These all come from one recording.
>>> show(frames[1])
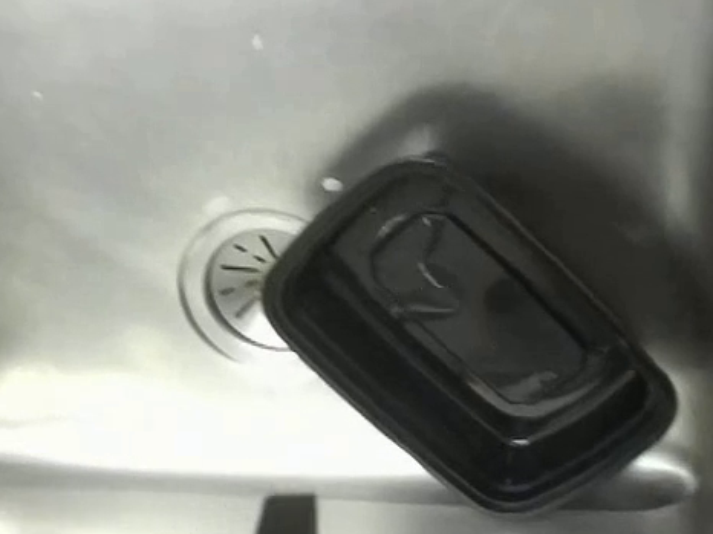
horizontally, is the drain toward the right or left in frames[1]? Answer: left
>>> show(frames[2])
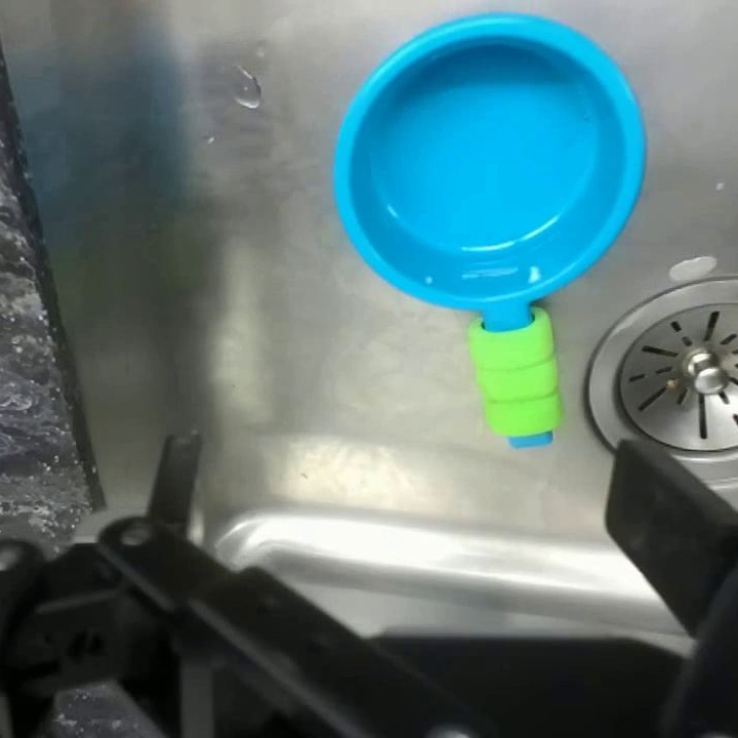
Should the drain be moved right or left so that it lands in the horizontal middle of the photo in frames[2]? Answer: left
